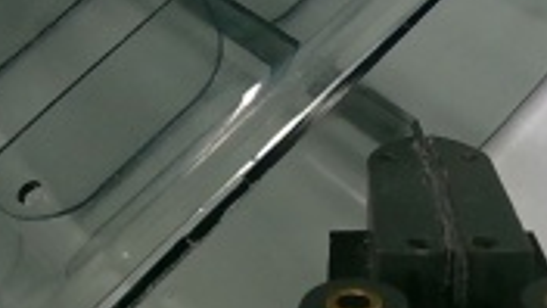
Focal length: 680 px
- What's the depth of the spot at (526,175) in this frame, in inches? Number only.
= 4.7
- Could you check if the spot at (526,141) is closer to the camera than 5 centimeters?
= no
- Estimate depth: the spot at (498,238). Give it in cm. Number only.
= 7.5
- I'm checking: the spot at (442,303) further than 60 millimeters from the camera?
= yes
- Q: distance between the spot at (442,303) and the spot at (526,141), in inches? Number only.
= 2.4
